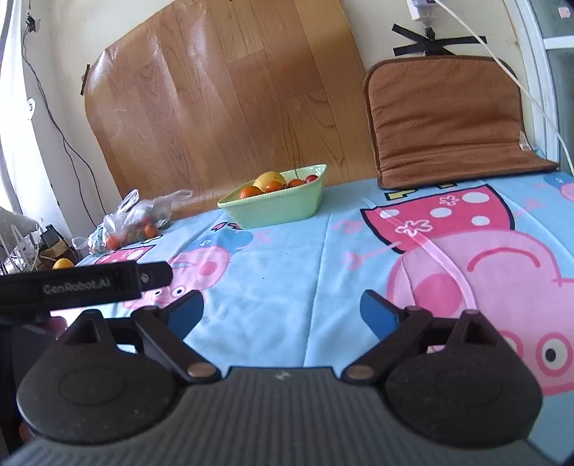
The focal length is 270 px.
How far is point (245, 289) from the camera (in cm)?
27.5
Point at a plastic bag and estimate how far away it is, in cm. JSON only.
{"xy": [132, 224], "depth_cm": 57.7}
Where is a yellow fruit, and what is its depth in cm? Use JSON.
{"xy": [268, 177], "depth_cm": 48.1}
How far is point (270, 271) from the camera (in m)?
0.292
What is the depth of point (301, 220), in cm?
39.7
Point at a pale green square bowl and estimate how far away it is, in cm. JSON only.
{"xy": [291, 204], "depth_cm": 39.1}
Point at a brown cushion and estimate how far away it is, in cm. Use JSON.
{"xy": [445, 118], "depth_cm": 43.6}
